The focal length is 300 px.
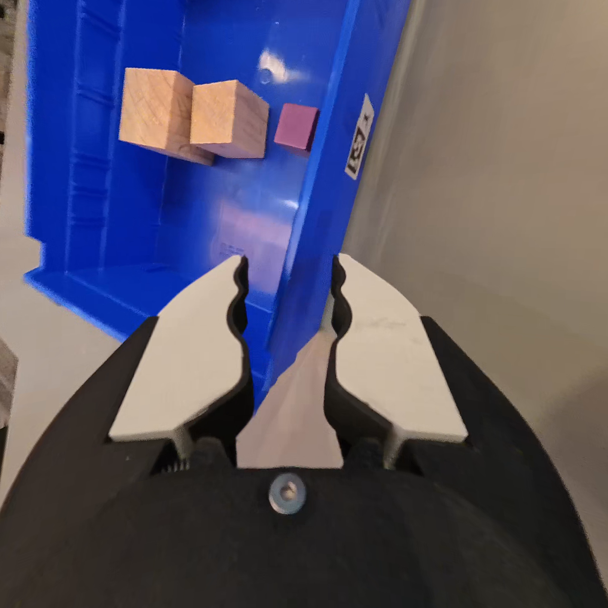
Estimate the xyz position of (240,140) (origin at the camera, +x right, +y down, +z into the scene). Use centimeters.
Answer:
(-4.5, -11.4, 20.0)

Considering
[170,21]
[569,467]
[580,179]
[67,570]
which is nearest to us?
[67,570]

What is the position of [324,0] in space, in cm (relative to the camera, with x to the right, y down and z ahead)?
(1.4, -20.5, 19.0)

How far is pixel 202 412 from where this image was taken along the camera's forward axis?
66mm

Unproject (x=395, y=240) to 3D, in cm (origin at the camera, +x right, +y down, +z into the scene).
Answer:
(6.0, -4.4, 20.1)

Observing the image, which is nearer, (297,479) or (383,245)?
(297,479)

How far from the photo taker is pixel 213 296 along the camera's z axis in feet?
0.321

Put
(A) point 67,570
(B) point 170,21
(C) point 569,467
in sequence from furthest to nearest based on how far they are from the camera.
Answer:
(B) point 170,21
(C) point 569,467
(A) point 67,570

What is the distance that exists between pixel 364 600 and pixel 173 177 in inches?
11.97

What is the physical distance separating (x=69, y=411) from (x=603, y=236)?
0.233 metres

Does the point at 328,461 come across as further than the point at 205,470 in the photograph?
Yes

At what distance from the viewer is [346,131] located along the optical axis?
0.137 m

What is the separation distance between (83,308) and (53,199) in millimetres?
89

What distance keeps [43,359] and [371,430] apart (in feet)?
1.738

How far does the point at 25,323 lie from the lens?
42.9cm

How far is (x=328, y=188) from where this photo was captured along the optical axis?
140 mm

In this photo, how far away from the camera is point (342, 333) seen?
0.343 ft

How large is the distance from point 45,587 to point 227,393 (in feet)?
0.122

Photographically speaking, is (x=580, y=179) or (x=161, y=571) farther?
(x=580, y=179)

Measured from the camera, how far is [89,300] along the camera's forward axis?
8.10 inches

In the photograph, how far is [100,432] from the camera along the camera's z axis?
61 mm

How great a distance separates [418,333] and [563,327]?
0.459 feet

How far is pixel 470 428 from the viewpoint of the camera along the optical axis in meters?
0.066
